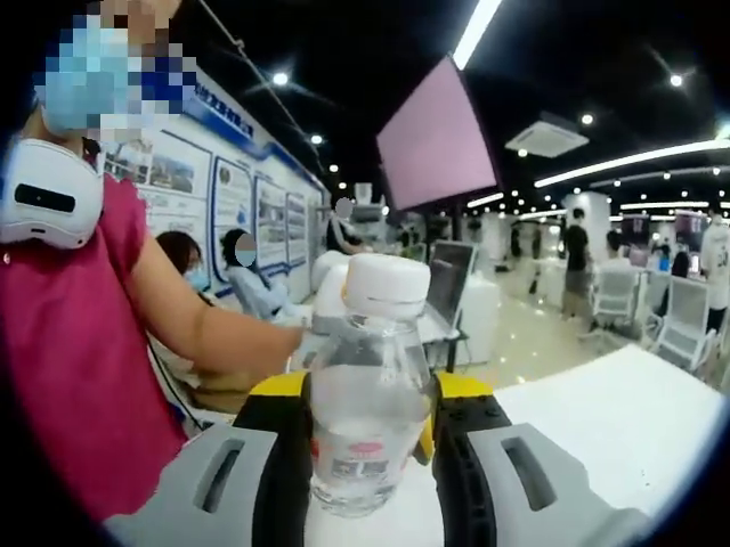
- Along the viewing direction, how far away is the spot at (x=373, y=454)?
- 3.0 in.
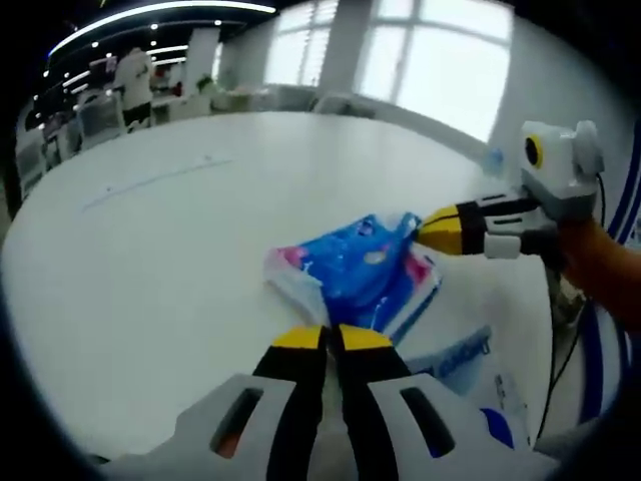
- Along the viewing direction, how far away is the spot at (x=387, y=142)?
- 27.5 in.
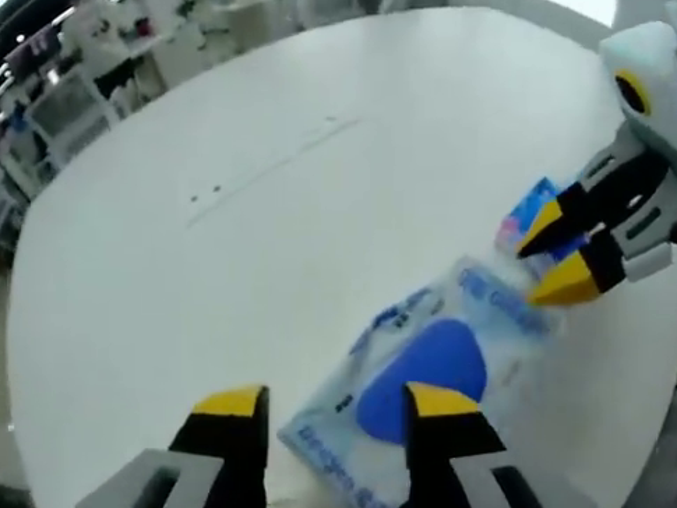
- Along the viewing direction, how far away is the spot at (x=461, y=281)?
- 9.3 in.
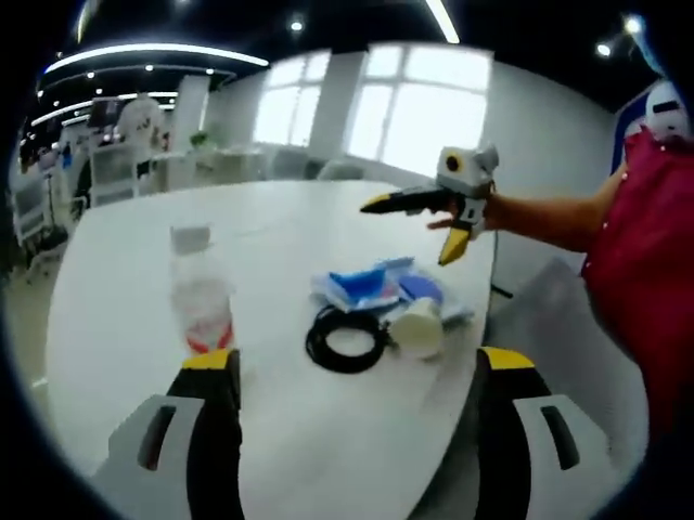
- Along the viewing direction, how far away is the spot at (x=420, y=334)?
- 10.9 in.
